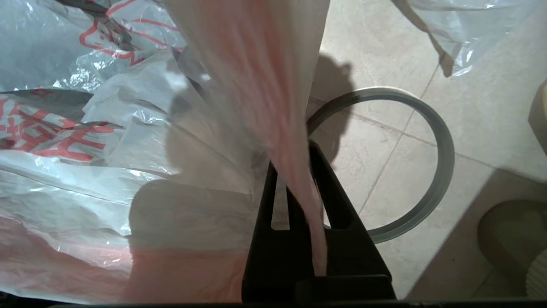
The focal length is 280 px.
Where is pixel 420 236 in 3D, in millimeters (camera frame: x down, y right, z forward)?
(137, 246, 465)

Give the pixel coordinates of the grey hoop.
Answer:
(445, 170)

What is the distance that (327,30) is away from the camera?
0.346m

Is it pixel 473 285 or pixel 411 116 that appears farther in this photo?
pixel 473 285

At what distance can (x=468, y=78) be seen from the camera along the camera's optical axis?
373 mm

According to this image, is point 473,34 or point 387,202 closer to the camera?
point 473,34

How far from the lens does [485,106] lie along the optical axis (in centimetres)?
38.9

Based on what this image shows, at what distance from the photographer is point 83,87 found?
0.304 m

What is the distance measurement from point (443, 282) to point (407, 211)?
0.180 meters

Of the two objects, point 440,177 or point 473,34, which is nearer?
point 473,34

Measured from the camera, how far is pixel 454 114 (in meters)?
0.392

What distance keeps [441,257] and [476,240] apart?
69mm

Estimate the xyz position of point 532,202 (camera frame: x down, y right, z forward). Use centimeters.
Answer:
(7.4, 40.6, 43.1)

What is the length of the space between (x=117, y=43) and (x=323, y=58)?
0.785ft

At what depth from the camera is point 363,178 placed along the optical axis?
0.425 meters

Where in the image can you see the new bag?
(107,128)

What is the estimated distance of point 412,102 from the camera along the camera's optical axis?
1.256 feet

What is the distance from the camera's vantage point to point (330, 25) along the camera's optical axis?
345 millimetres
